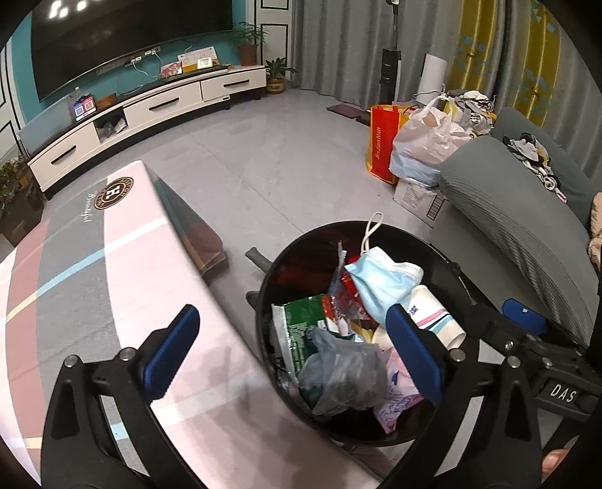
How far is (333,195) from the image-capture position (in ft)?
3.11

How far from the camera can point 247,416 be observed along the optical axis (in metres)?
0.13

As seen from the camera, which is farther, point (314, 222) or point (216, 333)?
point (314, 222)

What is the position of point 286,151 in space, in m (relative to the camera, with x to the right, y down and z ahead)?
(-0.031, -0.489, 1.183)

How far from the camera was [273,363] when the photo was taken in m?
0.15

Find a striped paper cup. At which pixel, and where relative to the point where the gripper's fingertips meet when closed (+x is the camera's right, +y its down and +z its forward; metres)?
(433, 320), offset (0.144, 0.045, 0.064)

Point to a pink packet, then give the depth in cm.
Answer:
[399, 399], 14.2 cm

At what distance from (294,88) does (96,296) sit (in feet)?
8.67

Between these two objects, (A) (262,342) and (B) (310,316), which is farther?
(B) (310,316)

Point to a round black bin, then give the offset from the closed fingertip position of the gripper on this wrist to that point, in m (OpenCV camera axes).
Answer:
[263, 301], offset (-0.022, 0.013, 0.050)

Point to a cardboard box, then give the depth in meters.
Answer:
[418,199], 0.820 meters

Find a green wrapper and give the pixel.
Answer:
(301, 327)

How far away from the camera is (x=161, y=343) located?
7.4cm

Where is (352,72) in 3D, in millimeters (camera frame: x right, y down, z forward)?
(541, -1509, 1610)

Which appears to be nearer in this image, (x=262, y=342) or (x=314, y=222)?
(x=262, y=342)

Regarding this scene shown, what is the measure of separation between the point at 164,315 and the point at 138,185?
0.23 metres

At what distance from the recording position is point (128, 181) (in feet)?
1.02

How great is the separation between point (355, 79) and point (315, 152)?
1164mm

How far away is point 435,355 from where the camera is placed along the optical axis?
0.07 m

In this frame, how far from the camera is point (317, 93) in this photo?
6.628 ft

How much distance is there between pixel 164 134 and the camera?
1.39m

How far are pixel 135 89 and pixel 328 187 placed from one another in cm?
162.0

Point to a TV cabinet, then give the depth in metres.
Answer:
(151,109), 1.211 metres
